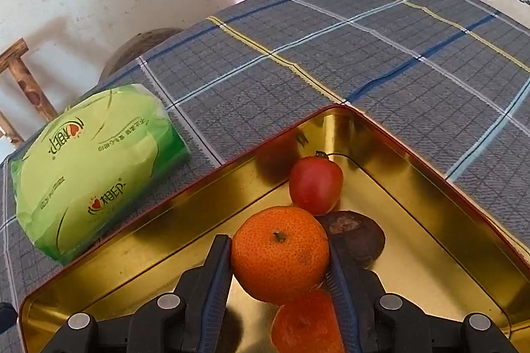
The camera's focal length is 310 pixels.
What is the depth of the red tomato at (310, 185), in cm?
18.4
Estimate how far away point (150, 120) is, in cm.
19.5
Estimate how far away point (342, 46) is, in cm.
29.7
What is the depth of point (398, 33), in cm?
30.5
